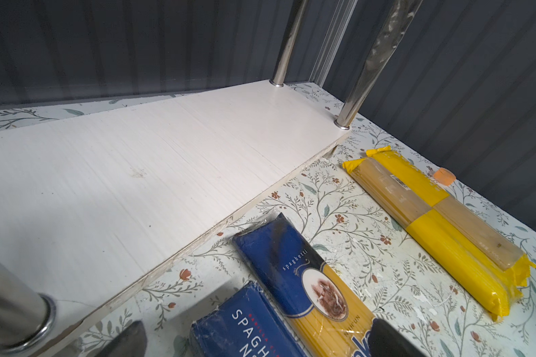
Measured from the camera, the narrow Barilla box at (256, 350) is seventeen centimetres away.
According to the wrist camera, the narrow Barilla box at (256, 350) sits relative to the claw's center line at eight centimetres down.
